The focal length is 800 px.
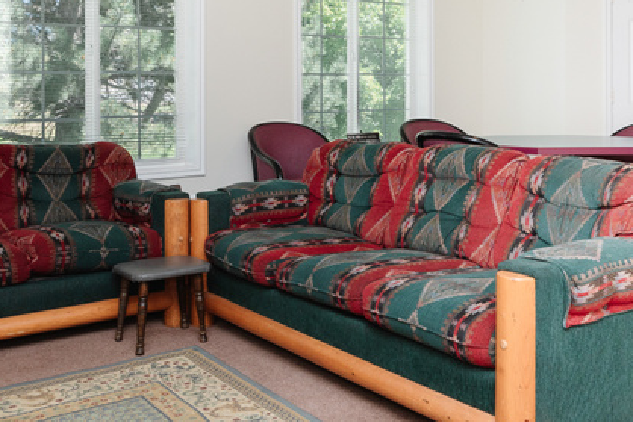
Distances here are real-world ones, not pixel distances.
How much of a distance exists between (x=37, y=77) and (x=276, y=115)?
1.58 m

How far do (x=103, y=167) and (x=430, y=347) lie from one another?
7.51 feet

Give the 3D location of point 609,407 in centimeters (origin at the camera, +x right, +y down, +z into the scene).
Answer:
(86, 56, 246)

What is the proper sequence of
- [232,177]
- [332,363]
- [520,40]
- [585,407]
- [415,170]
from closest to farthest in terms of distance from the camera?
[585,407], [332,363], [415,170], [232,177], [520,40]

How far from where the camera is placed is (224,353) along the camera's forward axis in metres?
3.47

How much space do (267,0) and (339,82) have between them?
2.93 feet

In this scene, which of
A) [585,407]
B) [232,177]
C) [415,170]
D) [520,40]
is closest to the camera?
[585,407]

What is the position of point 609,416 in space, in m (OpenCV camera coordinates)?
(0.86, 0.59, 2.47)

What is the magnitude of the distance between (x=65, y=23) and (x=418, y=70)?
109 inches

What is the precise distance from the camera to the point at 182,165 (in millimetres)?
5058

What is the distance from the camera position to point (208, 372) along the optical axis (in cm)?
321

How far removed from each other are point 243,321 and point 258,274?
1.00 ft

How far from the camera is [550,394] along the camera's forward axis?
2287mm

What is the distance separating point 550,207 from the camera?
2.94 meters

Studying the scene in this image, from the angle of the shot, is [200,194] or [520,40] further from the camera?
[520,40]

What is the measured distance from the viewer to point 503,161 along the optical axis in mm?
3223

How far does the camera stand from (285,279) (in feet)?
10.4

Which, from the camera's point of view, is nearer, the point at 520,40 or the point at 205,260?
the point at 205,260

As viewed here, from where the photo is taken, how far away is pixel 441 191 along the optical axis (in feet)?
11.1

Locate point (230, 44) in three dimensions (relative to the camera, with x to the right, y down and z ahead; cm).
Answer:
(-56, -109, 512)

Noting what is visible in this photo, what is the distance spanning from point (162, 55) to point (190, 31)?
9.2 inches

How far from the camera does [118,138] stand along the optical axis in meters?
4.89

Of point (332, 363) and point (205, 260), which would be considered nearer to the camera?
point (332, 363)
